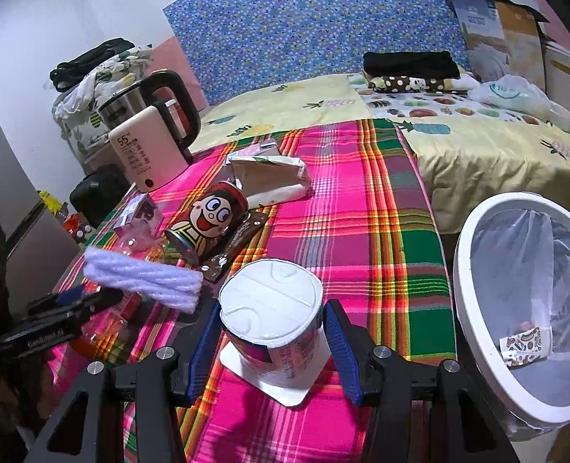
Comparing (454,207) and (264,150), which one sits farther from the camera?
(454,207)

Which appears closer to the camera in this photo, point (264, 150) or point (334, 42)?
point (264, 150)

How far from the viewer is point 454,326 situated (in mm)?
132

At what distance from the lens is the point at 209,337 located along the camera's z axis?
0.286 ft

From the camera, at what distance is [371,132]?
1.186 ft

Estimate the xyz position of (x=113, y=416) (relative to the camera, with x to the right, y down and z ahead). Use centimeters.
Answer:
(-5.2, 5.7, 4.6)

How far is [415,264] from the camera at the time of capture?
0.577 feet

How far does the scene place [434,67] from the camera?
2.266 feet

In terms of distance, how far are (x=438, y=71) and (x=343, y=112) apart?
52.4 centimetres

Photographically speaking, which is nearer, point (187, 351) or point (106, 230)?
point (187, 351)

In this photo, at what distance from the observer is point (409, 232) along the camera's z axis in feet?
0.655

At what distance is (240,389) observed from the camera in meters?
0.138

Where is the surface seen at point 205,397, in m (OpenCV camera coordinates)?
(-0.054, 0.115, 0.137)

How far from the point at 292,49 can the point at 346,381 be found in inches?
56.93

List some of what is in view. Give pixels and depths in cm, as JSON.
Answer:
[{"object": "bag-lined white bin", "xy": [472, 299], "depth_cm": 13.1}]

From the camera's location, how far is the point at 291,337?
92 mm

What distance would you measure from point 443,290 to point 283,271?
12.8 cm

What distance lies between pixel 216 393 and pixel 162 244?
0.210 meters
